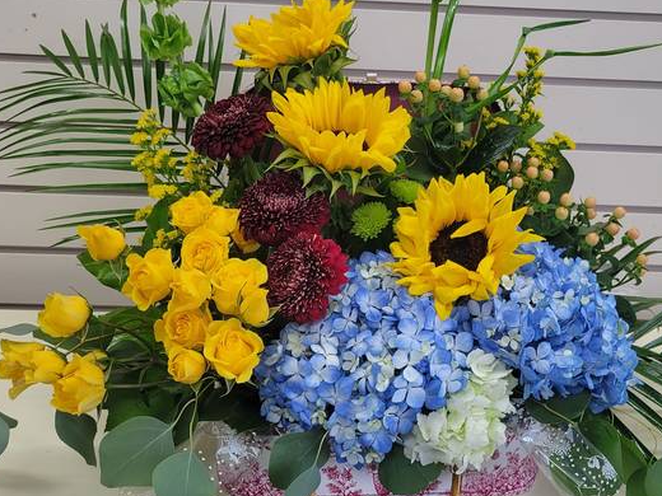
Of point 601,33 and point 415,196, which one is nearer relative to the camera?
point 415,196

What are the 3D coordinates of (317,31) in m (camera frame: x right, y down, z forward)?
(-0.01, -0.19, 0.77)

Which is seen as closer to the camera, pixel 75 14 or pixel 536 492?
pixel 536 492

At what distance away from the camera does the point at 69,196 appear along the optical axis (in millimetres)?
1287

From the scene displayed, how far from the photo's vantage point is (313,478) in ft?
2.37

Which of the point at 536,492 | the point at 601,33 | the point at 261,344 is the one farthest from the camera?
the point at 601,33

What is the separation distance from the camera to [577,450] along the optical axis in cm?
80

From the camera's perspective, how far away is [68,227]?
122 cm

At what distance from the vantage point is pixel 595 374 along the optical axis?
73cm

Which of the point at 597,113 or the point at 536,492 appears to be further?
the point at 597,113

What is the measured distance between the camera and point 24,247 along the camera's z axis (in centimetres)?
131

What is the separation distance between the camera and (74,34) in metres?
1.20

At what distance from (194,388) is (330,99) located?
0.88 ft

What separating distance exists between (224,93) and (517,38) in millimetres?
411

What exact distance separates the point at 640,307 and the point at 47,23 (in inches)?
33.0

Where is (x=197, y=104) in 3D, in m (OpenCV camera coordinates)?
(-0.13, -0.14, 0.90)

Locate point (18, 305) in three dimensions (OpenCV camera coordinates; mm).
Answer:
(-468, 88, 1346)

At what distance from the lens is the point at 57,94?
122cm

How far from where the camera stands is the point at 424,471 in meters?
0.75

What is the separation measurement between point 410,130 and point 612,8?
517mm

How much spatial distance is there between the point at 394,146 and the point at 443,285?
0.12 m

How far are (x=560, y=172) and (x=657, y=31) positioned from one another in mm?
428

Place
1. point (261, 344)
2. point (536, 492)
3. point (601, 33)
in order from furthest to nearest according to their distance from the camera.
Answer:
1. point (601, 33)
2. point (536, 492)
3. point (261, 344)
